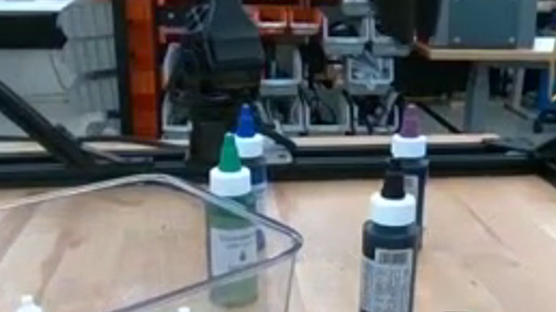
1. Say the depth of the spot at column 399, row 261. [cm] Format: JSON
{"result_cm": 41}
2. How far does the spot at column 475, row 65 lie from the point of view of this shot in cm? Format: JSON
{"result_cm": 239}
3. What's the depth of the spot at column 158, row 166 in this frame in cm? Format: JSON
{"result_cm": 74}
4. Report the depth value at the spot at column 91, row 298. [cm] Format: JSON
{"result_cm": 49}
